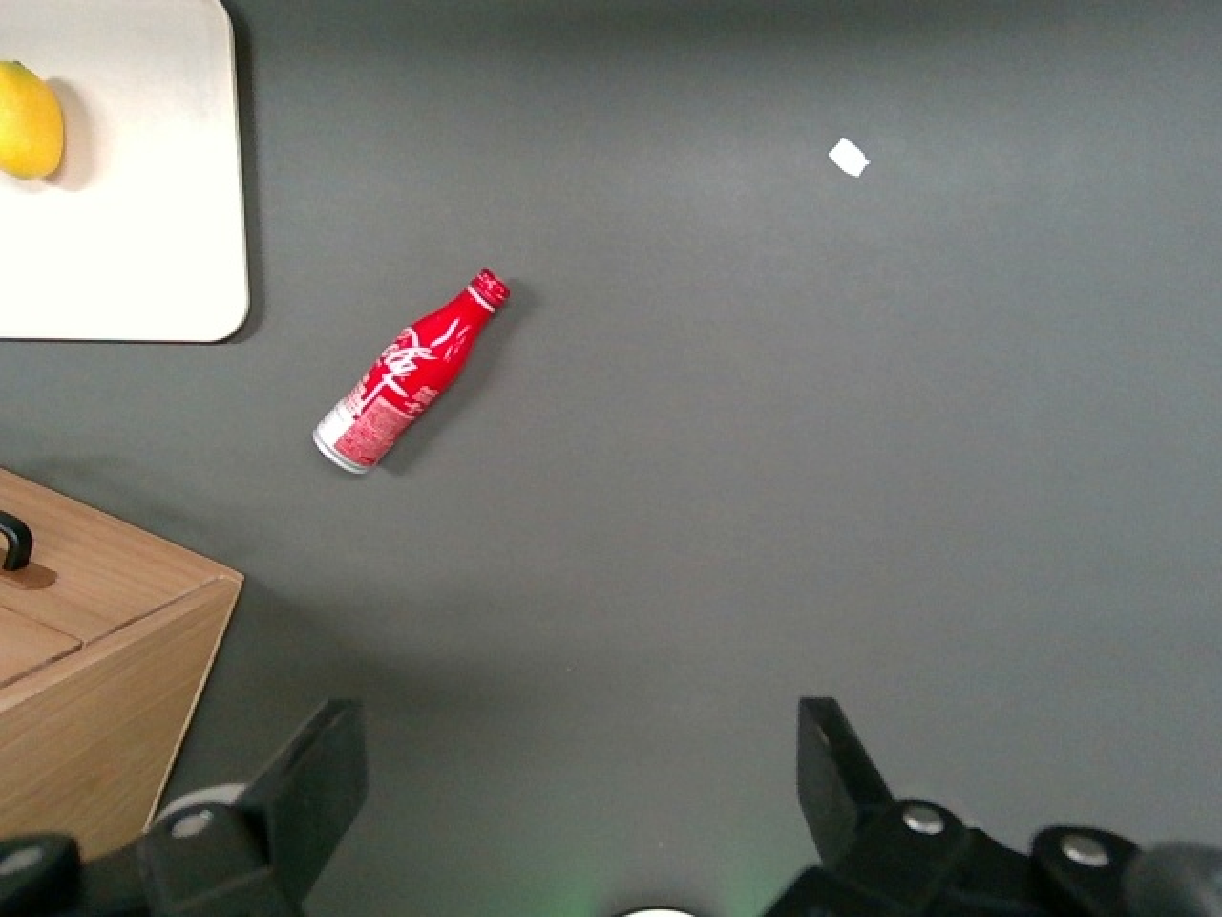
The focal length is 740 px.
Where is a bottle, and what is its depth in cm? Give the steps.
Position in the image: (422, 362)
Edge pixels: (331, 458), (500, 279)
Span in pixels = sqrt((500 - 331)^2 + (458 - 279)^2) = 246 px
True span ≈ 19.1 cm
Depth = focal length * true span / span in pixels = 740 * 19.1 / 246 = 57.5 cm
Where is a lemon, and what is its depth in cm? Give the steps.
Position in the image: (31, 119)
Edge pixels: (32, 73), (32, 178)
Span in pixels = 178 - 73 = 105 px
True span ≈ 7.4 cm
Depth = focal length * true span / span in pixels = 740 * 7.4 / 105 = 52.2 cm
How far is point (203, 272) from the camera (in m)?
0.58
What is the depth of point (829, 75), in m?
0.56
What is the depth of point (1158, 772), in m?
0.64
